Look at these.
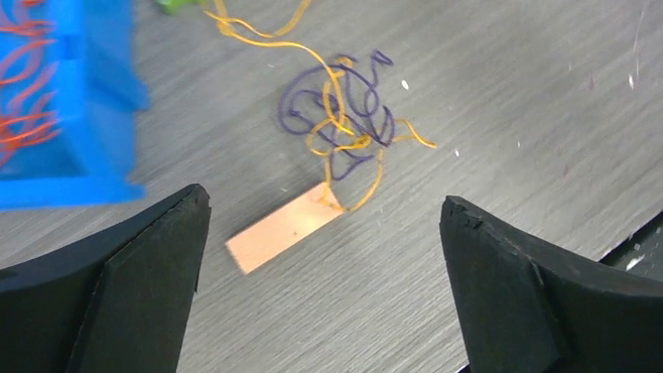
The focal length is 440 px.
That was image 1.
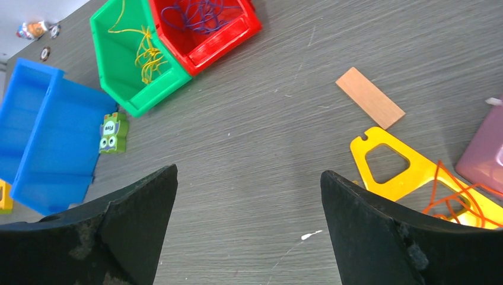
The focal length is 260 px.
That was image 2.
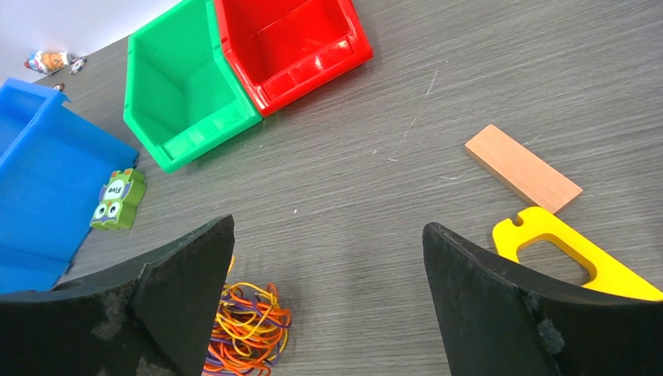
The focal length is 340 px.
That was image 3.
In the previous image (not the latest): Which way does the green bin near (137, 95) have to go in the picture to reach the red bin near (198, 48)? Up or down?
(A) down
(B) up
(B) up
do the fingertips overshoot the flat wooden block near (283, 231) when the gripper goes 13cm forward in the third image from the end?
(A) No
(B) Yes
(B) Yes
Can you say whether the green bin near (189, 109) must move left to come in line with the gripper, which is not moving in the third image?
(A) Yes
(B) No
(B) No
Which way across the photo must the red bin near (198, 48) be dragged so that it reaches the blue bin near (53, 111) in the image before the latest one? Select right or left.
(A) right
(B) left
(B) left
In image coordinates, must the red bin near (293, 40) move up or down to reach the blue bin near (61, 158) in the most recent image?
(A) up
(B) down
(B) down
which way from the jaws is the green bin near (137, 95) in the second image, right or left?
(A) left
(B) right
(A) left
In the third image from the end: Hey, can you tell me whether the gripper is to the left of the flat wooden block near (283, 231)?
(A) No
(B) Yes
(A) No
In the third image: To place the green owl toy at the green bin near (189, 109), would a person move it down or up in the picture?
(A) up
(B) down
(A) up
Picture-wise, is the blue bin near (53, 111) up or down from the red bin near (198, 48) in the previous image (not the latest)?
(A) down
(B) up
(A) down
